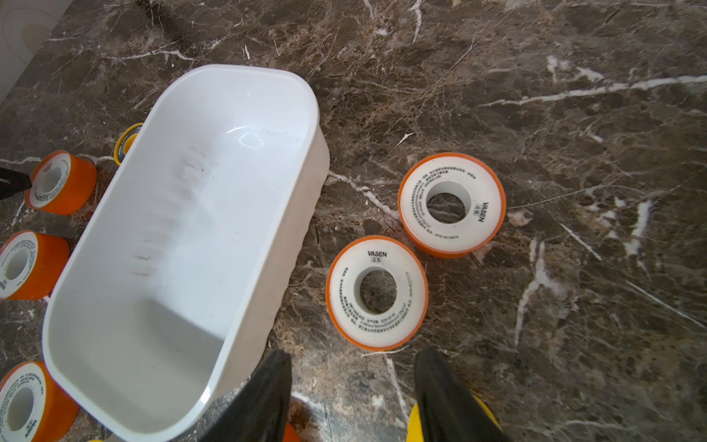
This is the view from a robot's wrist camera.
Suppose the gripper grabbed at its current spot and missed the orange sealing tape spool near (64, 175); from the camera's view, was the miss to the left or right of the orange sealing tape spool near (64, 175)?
right
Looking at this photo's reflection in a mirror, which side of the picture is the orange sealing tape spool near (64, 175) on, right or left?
right
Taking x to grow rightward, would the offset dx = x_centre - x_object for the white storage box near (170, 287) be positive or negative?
positive
